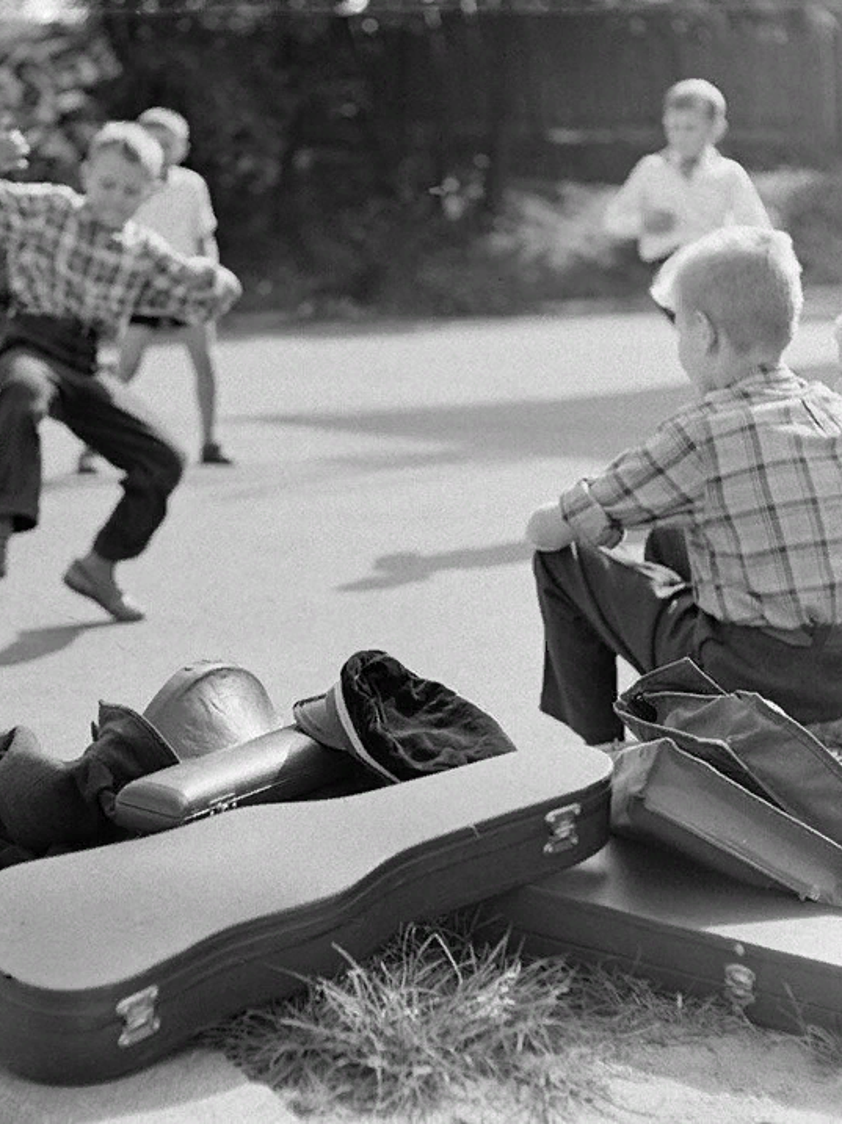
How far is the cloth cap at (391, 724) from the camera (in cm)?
363.5
